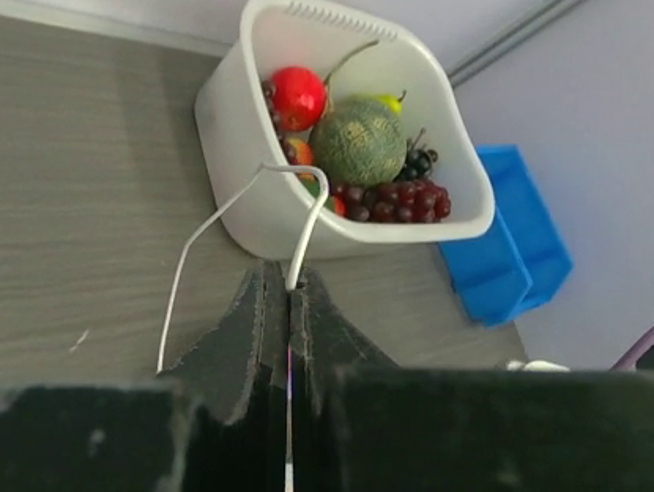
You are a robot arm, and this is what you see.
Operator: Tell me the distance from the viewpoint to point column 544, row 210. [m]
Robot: 0.940 m
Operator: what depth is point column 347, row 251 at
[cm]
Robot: 71.2 cm
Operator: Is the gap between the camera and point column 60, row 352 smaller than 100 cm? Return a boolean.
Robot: True
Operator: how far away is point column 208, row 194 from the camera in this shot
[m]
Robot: 0.663 m
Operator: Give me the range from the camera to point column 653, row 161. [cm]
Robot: 87.3 cm
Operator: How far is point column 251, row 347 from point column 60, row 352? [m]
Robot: 0.463 m
